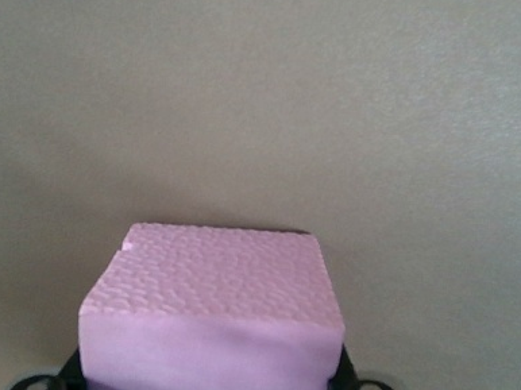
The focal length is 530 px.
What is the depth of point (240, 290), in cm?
13.1
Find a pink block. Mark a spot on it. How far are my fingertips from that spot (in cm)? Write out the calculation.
Where the fingertips would meet: at (217, 357), depth ≈ 16.4 cm
Pink block: at (213, 323), depth ≈ 11.9 cm
Forward = object depth - fingertip depth = 11.9 - 16.4 = -4.5 cm
Right of the fingertips ≈ 0.2 cm
Down from the fingertips ≈ -2.5 cm
Distance = √(forward² + right² + down²) = √((-4.5)² + 0.2² + (-2.5)²) = 5.2 cm
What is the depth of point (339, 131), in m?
0.17
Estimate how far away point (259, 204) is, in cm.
17.0
